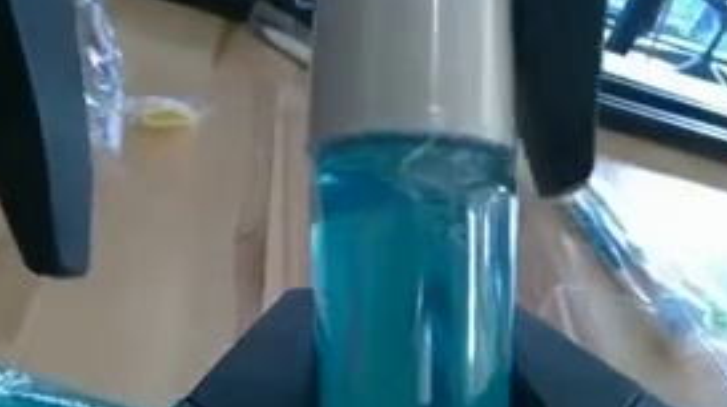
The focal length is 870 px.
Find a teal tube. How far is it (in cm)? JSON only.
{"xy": [419, 317], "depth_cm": 8.0}
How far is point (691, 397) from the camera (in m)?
0.42
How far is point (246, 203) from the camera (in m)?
0.44
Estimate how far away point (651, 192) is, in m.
0.60
